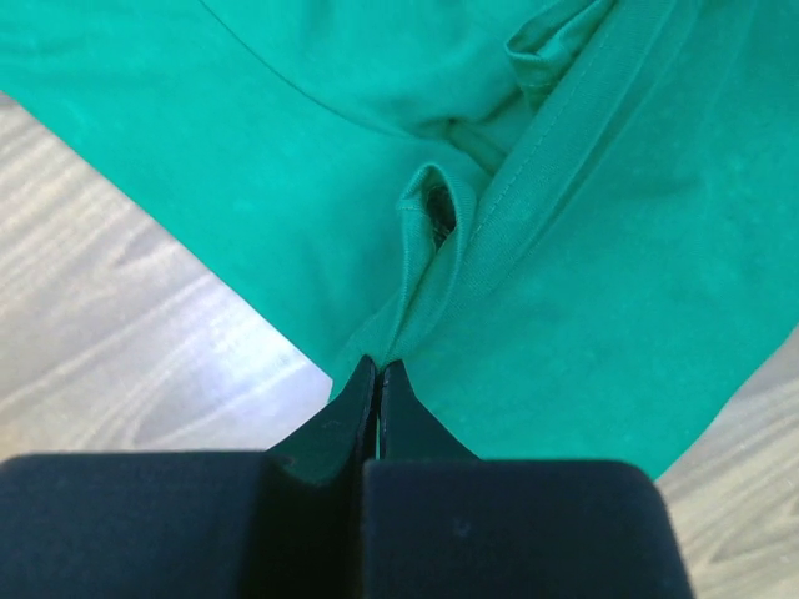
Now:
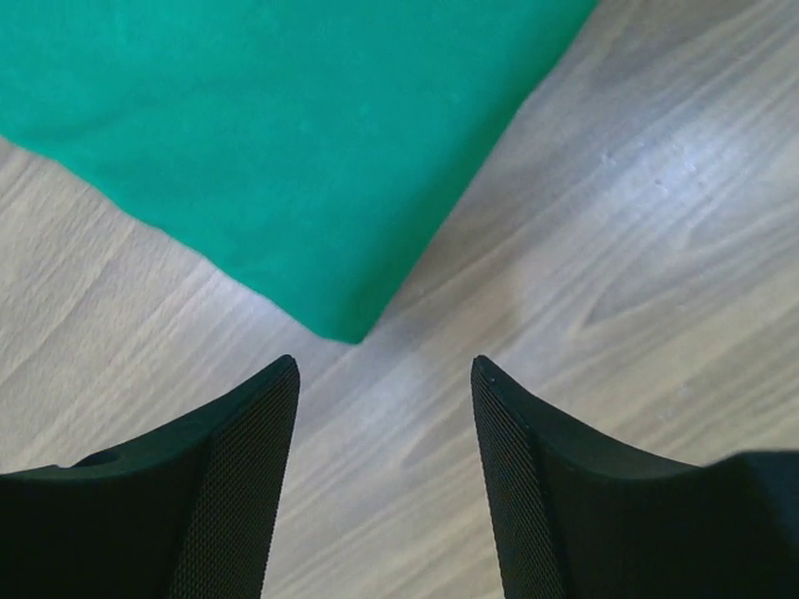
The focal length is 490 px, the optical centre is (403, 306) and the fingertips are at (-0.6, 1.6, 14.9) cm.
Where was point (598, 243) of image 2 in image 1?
[726, 502]
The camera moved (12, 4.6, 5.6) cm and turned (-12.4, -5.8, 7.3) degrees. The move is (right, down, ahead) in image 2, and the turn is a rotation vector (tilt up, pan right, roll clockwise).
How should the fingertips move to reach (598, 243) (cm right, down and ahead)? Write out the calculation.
In image 1: (726, 502)
Lens distortion: small
With the camera's turn undone = (726, 502) rotated by (12.4, 5.8, -7.3) degrees = (799, 352)
Disparity in x = 799 − 598 = 201 px
Pixels from centre = 799 − 403 = 396 px
Depth = (focal length × move right − pixels from centre × move ahead) / disparity = (490 × 12 − 396 × 5.6) / 201 = (5880 − 2217.6) / 201 = 3662.4 / 201 = 18.2 cm
Right of the camera = (x − centre x) × depth / focal length = (598 − 403) × 18.2 / 490 = 7.2 cm
Down from the camera = (y − centre y) × depth / focal length = (243 − 306) × 18.2 / 490 = -2.3 cm
Offset = (right, down, depth) − fingertips = (7.2, -2.3, 18.2) − (-0.6, 1.6, 14.9) = (7.8, -3.9, 3.3) cm
Between the fingers? no
